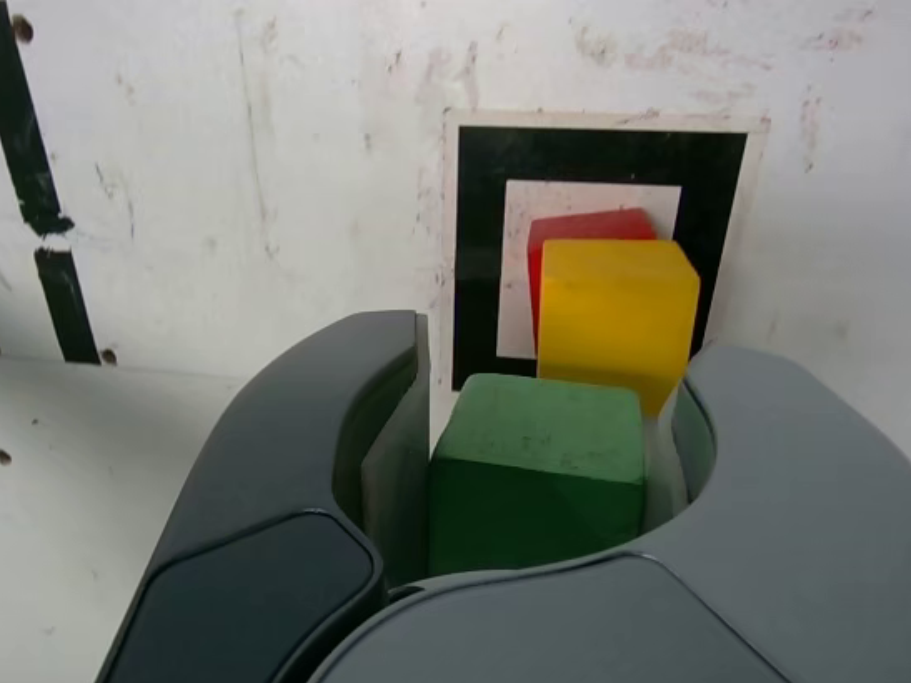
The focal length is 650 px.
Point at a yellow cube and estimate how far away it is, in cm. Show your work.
Location: (617, 299)
Edge pixels: (539, 322), (692, 329)
Size in the image = sqrt((692 - 539)**2 + (329 - 322)**2) = 153 px
True size ~ 3.7 cm
Depth = focal length * true size / size in the image = 650 * 3.7 / 153 = 15.7 cm
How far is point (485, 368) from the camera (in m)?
0.272
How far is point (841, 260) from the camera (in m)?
0.224
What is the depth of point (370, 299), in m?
0.268
